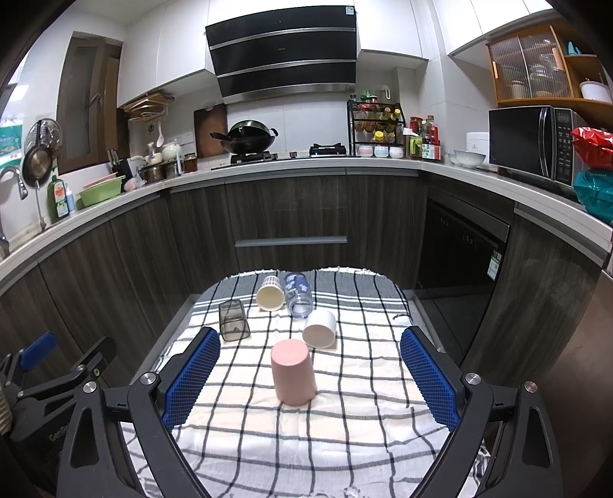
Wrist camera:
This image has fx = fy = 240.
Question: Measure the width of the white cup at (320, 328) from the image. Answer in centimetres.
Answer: It measures about 6.4 centimetres.

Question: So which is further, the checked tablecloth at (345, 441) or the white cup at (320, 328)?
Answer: The white cup is further.

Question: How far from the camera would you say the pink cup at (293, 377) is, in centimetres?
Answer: Around 32.4 centimetres.

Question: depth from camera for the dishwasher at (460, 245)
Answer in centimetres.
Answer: Close to 75.7 centimetres.

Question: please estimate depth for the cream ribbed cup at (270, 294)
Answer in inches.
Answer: Approximately 23.3 inches.

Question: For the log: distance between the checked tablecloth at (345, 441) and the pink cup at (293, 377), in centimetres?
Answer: They're about 13.4 centimetres apart.

